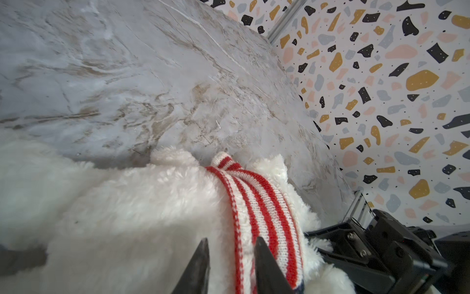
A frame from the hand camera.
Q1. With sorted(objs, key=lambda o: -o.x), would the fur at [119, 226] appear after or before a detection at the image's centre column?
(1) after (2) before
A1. 1

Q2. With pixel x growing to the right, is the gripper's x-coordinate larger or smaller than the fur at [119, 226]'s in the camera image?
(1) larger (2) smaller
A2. 1

